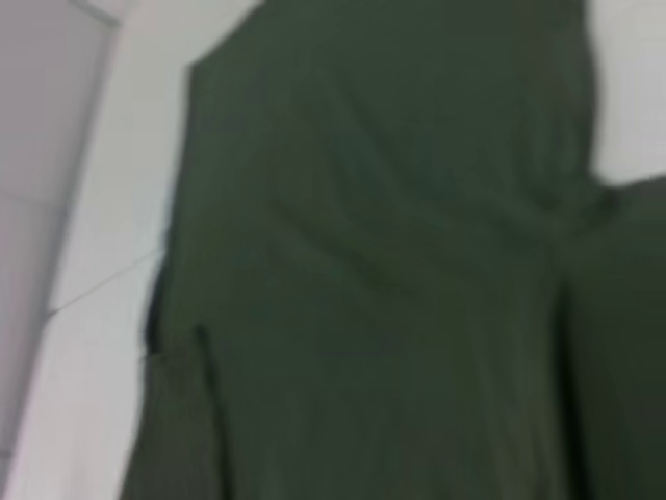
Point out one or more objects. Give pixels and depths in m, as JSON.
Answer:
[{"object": "shirt", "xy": [394, 271], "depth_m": 0.415}]

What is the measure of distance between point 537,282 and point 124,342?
0.51 meters

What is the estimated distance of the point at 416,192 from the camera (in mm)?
423

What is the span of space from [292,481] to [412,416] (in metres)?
0.11

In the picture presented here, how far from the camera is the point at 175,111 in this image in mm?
791

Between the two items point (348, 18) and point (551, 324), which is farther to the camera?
point (348, 18)

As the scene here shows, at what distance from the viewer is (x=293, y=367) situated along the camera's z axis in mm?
463

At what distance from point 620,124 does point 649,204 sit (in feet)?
0.18

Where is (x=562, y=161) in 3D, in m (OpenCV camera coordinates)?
(0.122, -0.049, 0.346)

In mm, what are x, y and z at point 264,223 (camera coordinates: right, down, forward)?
(-65, -25, 552)

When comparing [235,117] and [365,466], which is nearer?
[365,466]

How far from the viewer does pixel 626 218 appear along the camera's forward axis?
30.8cm

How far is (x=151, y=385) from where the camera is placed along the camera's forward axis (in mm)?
609

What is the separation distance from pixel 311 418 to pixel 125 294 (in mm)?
385

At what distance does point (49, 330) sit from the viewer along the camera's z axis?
889 mm

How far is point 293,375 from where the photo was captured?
46.1cm

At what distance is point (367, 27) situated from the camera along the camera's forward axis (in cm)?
52.9

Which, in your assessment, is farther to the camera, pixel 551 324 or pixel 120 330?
pixel 120 330
